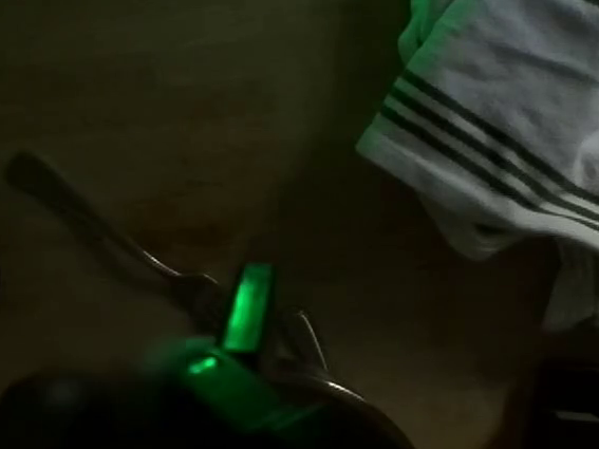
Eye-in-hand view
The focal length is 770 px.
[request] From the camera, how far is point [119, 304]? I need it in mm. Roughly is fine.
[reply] 534 mm
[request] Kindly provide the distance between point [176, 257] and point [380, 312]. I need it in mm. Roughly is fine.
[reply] 143 mm
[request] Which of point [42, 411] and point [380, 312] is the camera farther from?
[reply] point [380, 312]
